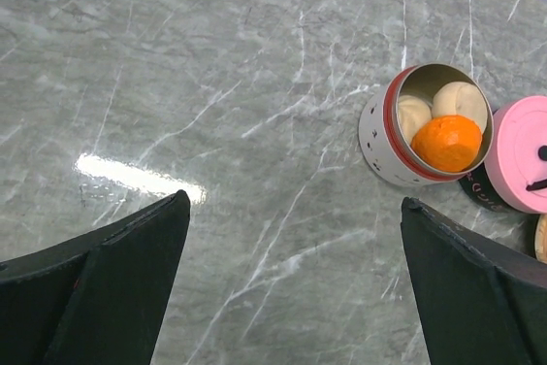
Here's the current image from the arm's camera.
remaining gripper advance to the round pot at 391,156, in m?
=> 0.147 m
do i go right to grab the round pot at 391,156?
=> yes
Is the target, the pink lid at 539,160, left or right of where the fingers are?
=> right
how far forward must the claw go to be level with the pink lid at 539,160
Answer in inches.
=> 6.5 in
